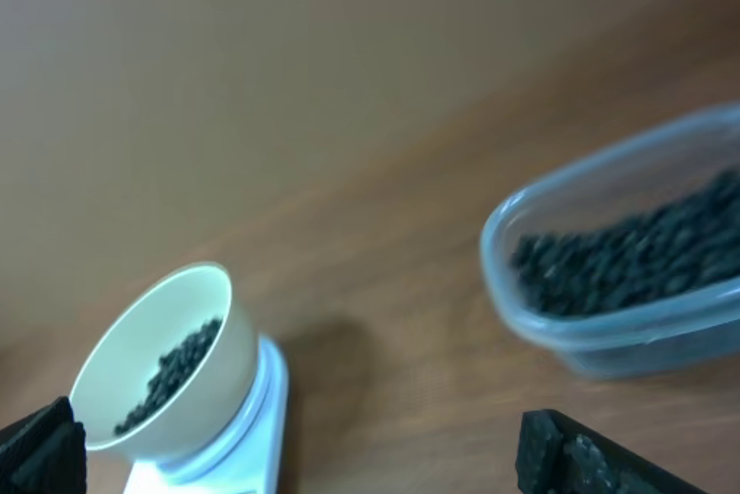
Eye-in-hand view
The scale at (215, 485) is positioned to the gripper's left.
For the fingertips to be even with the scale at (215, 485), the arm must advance 17 centimetres.
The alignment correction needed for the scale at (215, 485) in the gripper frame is 6 centimetres left and 22 centimetres down.
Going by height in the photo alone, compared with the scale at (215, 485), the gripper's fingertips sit higher.
